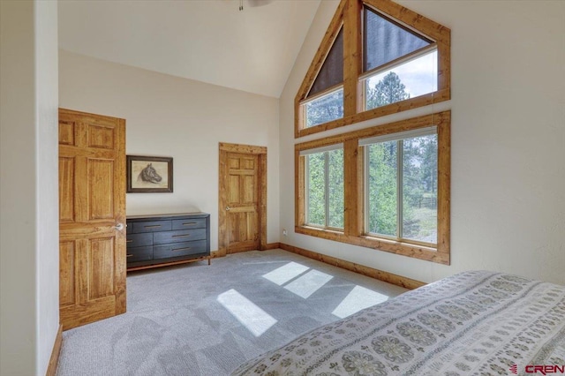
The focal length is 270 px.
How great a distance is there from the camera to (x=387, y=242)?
3959mm

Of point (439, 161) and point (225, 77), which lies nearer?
point (439, 161)

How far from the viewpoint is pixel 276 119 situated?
20.7 feet

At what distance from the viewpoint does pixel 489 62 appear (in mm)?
2943

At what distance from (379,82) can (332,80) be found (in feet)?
3.52

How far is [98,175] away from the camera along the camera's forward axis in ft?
9.14

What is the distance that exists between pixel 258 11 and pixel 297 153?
105 inches

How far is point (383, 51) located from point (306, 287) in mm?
3753

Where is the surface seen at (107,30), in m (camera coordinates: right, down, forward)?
(-2.71, -2.44, 4.12)

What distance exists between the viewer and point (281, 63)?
5.70 metres

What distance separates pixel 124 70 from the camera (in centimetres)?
452

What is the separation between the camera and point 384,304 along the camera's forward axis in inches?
51.9

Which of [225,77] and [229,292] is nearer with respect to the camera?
[229,292]

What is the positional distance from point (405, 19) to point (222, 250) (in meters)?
5.00

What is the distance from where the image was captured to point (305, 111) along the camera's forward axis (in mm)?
5766

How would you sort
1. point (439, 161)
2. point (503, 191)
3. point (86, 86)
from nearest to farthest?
point (503, 191) < point (439, 161) < point (86, 86)

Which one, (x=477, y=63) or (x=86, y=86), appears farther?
(x=86, y=86)

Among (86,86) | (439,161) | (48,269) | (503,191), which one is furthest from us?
(86,86)

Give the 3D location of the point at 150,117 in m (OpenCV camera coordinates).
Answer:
(-2.35, -1.25, 4.74)

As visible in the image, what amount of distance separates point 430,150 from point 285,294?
2710 mm

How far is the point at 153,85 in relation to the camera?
479 cm

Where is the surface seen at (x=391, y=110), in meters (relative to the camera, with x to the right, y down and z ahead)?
(1.60, -1.13, 3.90)

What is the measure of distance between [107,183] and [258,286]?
2.28 m
